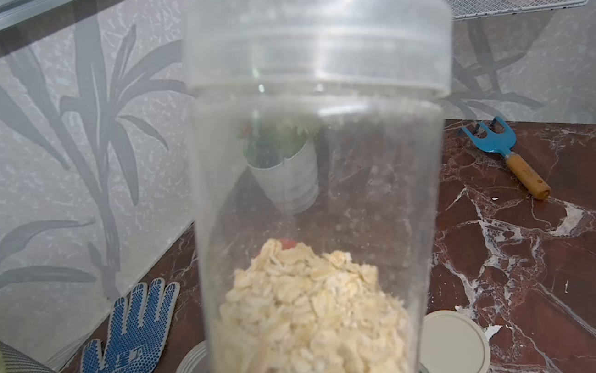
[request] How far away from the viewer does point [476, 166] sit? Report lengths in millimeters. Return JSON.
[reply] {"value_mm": 511}
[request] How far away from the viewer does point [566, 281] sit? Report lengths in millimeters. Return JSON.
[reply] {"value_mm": 332}
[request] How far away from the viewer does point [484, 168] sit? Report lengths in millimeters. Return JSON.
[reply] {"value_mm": 500}
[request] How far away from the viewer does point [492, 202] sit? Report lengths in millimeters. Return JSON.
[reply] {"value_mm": 447}
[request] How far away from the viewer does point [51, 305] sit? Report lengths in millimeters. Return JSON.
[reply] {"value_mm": 514}
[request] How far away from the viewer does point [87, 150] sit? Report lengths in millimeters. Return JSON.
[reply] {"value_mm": 537}
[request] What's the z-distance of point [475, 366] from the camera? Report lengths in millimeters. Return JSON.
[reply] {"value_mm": 291}
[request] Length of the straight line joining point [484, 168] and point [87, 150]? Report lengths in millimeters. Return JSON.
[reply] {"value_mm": 655}
